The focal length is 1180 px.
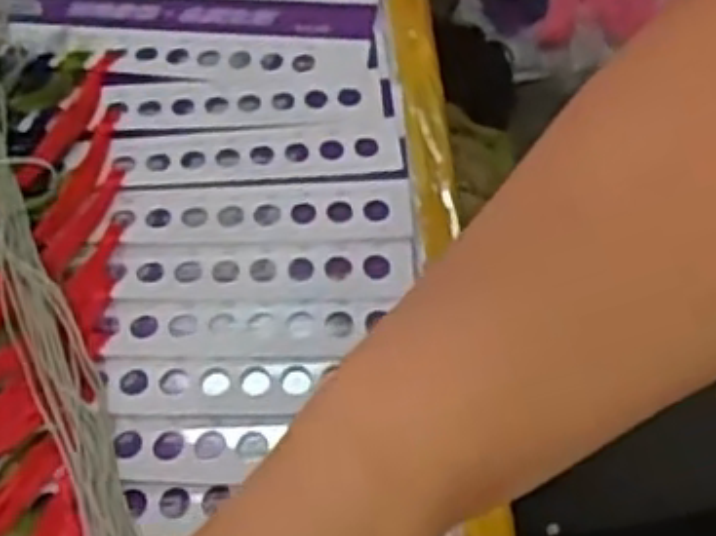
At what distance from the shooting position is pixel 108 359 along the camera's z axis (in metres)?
0.392

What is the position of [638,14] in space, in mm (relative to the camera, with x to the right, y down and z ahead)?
(338, -306, 1447)

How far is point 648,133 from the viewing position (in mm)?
309

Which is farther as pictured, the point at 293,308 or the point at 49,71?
the point at 49,71

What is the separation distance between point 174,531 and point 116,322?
0.083 m

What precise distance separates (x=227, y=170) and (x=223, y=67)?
6.2 centimetres

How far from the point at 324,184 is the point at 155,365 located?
100mm

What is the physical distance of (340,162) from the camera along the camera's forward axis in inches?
17.79

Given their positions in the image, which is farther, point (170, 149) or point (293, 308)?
point (170, 149)

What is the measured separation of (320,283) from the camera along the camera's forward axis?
1.361ft

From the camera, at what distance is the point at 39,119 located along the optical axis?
0.467m

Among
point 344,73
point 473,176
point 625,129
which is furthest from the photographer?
point 473,176

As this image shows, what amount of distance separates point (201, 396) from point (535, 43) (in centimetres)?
104.7

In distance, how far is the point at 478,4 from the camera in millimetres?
1401

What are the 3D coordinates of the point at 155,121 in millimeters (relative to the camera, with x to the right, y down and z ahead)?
(-82, -59, 470)

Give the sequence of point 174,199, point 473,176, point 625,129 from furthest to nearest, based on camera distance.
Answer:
point 473,176 → point 174,199 → point 625,129

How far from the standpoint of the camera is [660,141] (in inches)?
12.06

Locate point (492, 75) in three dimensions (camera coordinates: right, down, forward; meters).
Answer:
(0.105, -0.151, 0.930)

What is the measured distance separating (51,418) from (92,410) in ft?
0.043

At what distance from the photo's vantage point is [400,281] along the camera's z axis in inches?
16.45

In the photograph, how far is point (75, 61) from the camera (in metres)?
0.492

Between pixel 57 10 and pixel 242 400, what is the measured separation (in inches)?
8.94

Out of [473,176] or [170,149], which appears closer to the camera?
[170,149]
